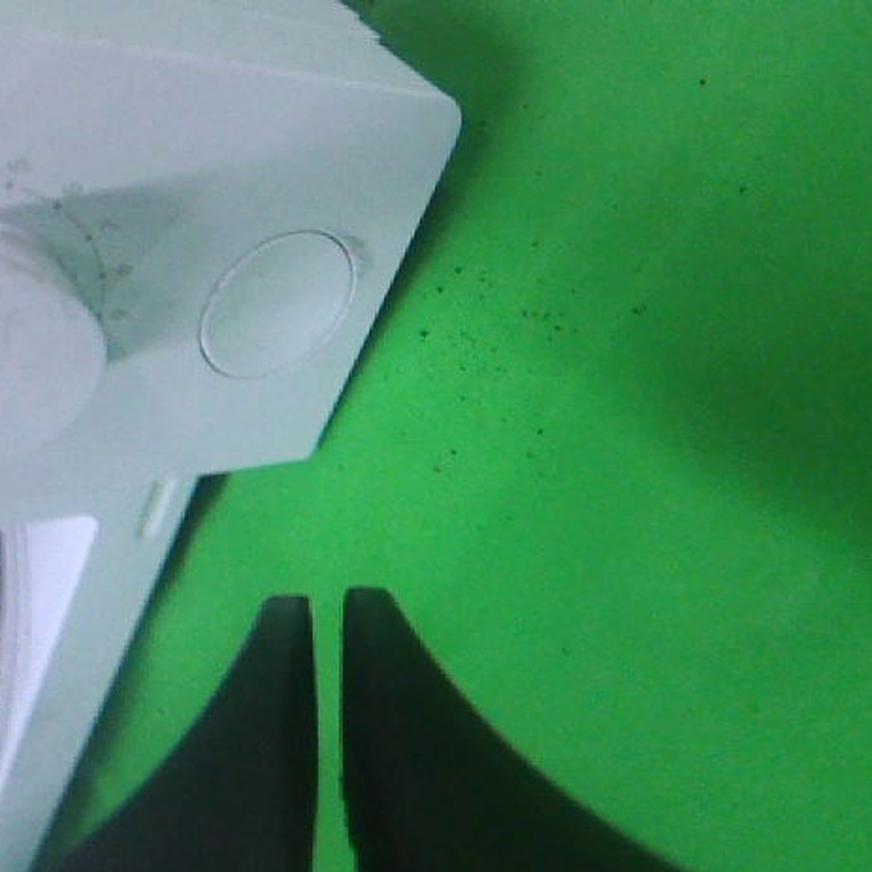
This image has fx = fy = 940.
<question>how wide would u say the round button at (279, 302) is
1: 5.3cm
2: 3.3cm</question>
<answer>2</answer>
